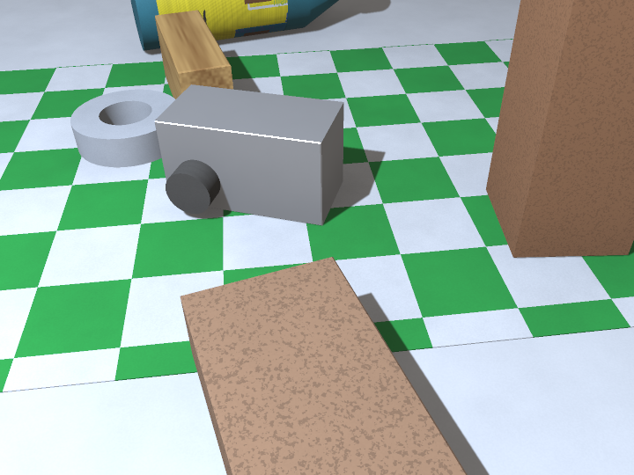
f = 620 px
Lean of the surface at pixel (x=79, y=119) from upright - 90°
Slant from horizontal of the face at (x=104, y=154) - 90°
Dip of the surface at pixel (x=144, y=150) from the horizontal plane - 90°
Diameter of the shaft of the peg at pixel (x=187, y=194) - 2.5 centimeters
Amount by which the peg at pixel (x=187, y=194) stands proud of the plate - 1.3 centimeters
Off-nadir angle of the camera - 51°
